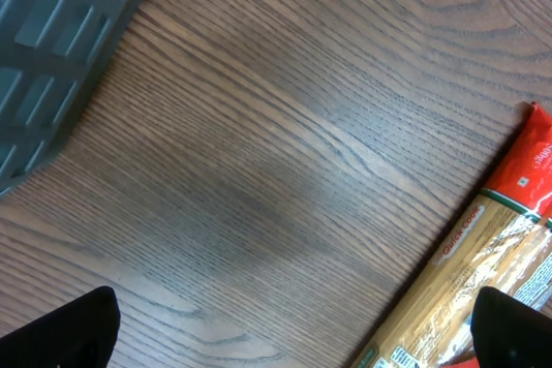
> my fingertips and the pasta package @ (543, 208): how far apart? Tell me briefly.
Approximately 20.7 cm.
